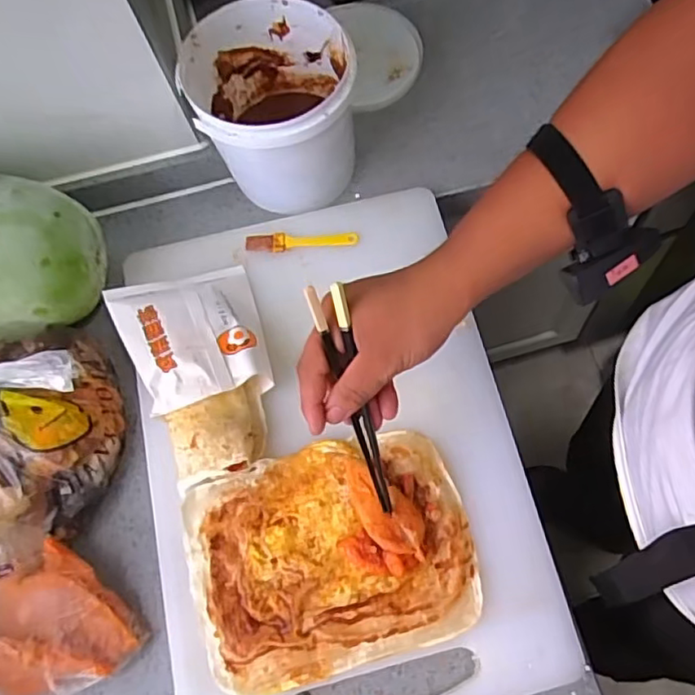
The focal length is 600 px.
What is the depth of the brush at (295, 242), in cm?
66.7
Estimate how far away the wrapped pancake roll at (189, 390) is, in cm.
60.2
